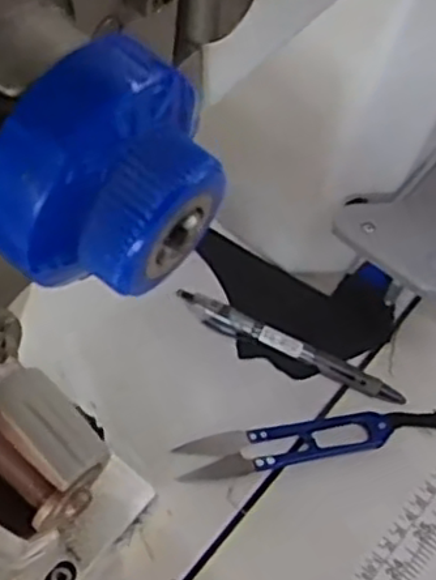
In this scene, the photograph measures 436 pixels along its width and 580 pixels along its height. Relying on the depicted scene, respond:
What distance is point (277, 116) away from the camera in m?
0.380

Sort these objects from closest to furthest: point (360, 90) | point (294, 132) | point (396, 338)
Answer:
point (360, 90) < point (294, 132) < point (396, 338)

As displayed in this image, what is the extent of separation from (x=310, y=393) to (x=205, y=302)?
0.081 m

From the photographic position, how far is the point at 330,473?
1.403 ft

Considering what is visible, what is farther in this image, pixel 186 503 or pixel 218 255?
pixel 218 255

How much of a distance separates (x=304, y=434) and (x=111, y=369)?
0.117m

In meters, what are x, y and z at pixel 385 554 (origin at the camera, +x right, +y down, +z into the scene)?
(0.089, 0.141, 0.411)

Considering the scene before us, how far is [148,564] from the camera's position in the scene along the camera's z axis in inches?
15.99

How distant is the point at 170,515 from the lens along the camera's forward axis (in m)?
0.418

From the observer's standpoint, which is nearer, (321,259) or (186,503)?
(186,503)

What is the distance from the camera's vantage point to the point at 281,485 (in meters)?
0.424

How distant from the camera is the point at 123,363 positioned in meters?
0.449

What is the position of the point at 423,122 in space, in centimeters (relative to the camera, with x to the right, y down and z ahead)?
(8.8, -7.1, 34.9)

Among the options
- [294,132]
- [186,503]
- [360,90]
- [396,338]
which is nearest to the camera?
[360,90]

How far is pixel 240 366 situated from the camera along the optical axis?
1.513ft

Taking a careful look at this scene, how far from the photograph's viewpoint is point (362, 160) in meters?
0.379

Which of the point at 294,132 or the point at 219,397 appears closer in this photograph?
the point at 294,132

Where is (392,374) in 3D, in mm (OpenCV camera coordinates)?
(103, 51, 468)

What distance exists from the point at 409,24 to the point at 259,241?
0.211 meters

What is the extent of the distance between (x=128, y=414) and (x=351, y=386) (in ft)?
0.428

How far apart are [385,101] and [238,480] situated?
0.212 metres

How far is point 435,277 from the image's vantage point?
0.386 metres

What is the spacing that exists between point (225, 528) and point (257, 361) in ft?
0.326
